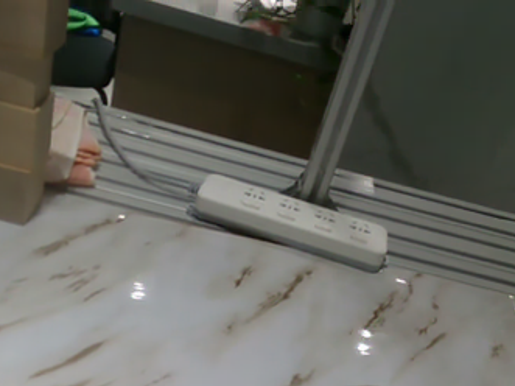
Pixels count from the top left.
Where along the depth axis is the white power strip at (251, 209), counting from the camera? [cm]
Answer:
Around 78.0 centimetres.
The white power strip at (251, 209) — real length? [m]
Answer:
Around 0.219 metres.
